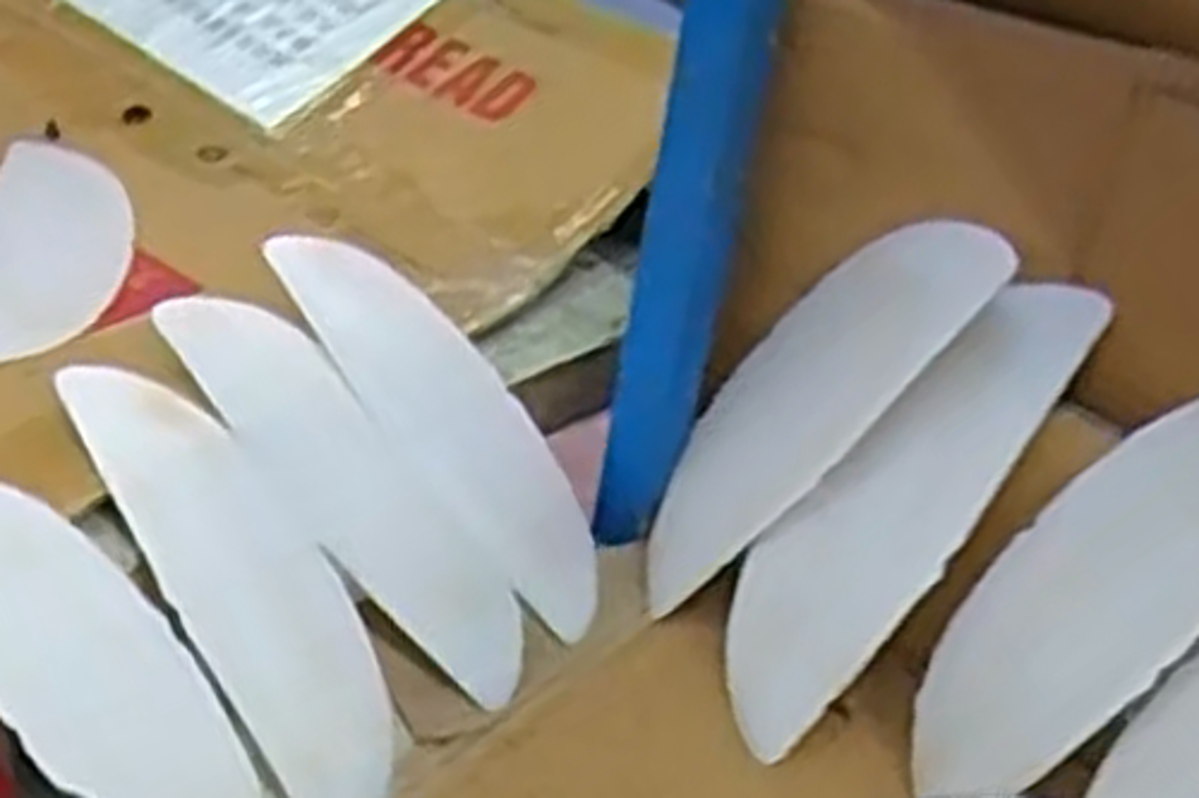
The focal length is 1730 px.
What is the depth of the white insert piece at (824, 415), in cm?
63.8
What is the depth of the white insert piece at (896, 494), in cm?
61.3
